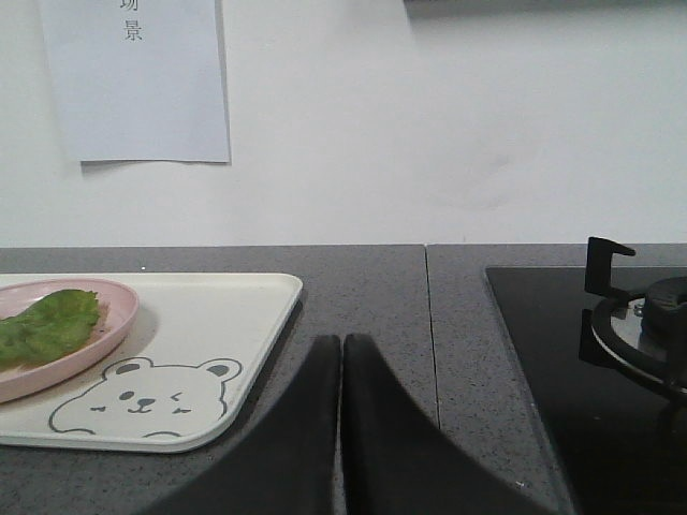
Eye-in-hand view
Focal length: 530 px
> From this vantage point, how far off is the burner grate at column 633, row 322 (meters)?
I'd say 0.440 m.
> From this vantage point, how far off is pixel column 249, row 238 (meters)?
I'd say 0.723 m.
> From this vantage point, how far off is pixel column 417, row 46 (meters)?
I'd say 0.629 m.
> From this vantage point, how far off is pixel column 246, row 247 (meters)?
I'd say 0.713 m.
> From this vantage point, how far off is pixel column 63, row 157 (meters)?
I'd say 0.718 m.
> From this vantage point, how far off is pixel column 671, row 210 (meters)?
I'd say 0.656 m.
